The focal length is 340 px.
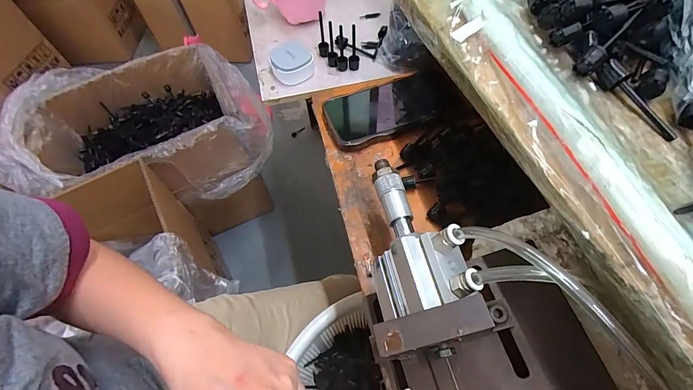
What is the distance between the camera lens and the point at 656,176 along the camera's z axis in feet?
0.66

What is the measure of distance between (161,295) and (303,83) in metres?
0.31

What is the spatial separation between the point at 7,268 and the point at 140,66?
86.3 cm

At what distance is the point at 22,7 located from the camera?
1.32 m

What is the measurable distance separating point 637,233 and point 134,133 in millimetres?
1094

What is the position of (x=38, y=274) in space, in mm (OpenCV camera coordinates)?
(-218, 57, 239)

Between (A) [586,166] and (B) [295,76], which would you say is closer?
(A) [586,166]

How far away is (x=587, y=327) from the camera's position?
0.817 ft

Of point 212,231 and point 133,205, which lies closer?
point 133,205

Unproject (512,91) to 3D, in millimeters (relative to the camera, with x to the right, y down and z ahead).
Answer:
(114, -71, 231)

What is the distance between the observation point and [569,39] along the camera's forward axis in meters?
0.24

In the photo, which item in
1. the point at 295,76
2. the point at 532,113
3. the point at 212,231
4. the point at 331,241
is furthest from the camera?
the point at 331,241

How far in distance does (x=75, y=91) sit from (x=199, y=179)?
41.6 cm

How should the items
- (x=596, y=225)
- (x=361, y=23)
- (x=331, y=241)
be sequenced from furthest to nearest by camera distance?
(x=331, y=241)
(x=361, y=23)
(x=596, y=225)

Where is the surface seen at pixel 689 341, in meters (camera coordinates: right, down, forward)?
(0.153, 0.065, 0.151)

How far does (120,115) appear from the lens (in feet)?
3.17

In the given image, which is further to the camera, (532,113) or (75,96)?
(75,96)

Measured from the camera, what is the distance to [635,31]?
232 mm

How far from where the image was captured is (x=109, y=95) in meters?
0.93

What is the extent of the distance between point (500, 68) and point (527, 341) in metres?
0.20

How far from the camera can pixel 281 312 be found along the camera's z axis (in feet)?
1.60

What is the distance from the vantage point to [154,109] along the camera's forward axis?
3.057 ft

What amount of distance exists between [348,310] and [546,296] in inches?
11.54
